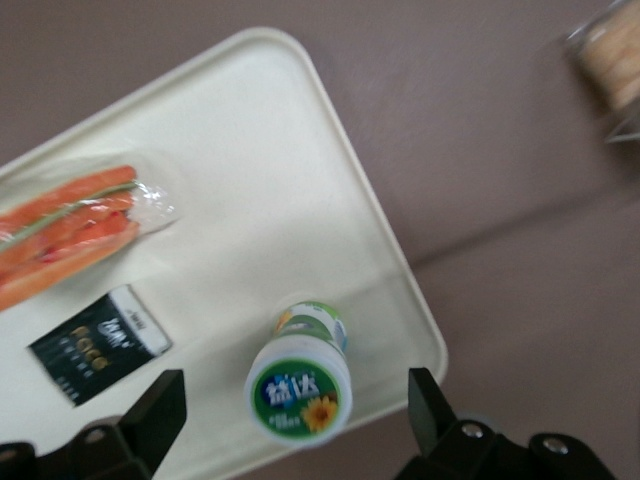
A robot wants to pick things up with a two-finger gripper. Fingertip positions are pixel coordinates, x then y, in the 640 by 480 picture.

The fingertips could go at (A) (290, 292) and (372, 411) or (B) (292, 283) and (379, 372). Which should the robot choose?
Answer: A

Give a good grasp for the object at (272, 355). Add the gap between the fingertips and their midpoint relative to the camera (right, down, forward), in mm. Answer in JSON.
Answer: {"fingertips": [[238, 355], [369, 384]], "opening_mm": 76, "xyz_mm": [-12, 74, 219]}

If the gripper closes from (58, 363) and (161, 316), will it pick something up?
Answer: Yes

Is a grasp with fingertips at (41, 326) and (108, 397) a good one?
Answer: Yes

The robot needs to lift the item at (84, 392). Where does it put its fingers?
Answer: [[58, 310], [122, 393]]

